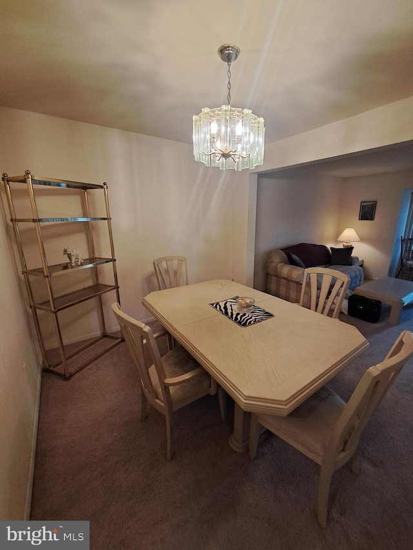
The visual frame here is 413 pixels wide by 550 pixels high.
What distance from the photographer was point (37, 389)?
5.96 feet

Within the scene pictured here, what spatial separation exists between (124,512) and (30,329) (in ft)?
5.87

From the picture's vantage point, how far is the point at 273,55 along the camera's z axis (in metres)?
1.24

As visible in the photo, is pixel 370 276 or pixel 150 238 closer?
pixel 150 238

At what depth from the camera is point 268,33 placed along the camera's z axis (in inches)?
43.0

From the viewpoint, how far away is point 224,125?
1.32 metres

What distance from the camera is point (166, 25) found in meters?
1.05

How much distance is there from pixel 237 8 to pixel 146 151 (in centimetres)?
186

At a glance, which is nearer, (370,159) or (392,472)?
(392,472)

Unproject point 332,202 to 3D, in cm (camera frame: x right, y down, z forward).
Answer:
(297, -170, 509)

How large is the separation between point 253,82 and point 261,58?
0.26m

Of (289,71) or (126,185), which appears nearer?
(289,71)

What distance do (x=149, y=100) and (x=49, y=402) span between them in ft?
8.52

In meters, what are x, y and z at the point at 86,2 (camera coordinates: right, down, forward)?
(-0.52, -1.17, 0.93)

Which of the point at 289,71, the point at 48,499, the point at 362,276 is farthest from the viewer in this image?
the point at 362,276

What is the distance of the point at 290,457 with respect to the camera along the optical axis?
1.33 meters

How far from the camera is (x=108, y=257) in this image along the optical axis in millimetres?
2607

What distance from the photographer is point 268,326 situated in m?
1.42

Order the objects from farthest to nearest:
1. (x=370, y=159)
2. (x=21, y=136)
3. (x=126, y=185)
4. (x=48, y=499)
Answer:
(x=370, y=159) > (x=126, y=185) > (x=21, y=136) > (x=48, y=499)

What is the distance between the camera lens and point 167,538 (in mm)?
1001

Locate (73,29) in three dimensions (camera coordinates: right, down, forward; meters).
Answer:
(-0.66, -1.21, 1.06)

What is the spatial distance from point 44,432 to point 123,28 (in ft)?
8.14

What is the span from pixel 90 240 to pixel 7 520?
6.93ft
